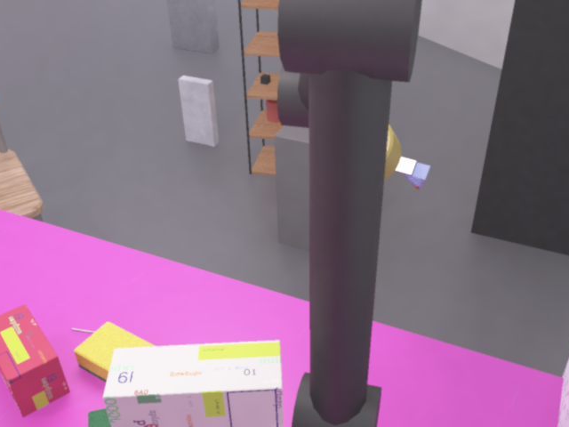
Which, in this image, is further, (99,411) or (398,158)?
(398,158)

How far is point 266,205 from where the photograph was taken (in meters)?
2.546

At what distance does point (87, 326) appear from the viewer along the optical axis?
3.026 feet

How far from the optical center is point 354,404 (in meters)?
0.618

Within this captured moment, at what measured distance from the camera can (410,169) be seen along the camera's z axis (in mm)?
815

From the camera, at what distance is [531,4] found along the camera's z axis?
184.3cm

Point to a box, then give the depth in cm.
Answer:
(25, 359), 77.7 cm

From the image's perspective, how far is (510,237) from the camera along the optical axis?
229.9cm

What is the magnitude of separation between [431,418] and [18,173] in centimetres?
156.5

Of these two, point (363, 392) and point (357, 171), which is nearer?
point (357, 171)

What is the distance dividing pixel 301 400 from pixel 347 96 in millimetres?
357

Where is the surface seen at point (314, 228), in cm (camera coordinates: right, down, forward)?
(2.4, 1.2, 50.3)

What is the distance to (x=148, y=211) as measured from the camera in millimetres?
2535

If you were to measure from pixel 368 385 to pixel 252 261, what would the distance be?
63.45 inches

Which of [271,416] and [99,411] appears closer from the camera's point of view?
[271,416]

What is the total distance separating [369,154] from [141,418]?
1.103 ft

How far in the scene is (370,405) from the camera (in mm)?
635

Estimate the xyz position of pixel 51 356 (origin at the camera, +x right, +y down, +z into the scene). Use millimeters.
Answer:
(-295, 180, 781)
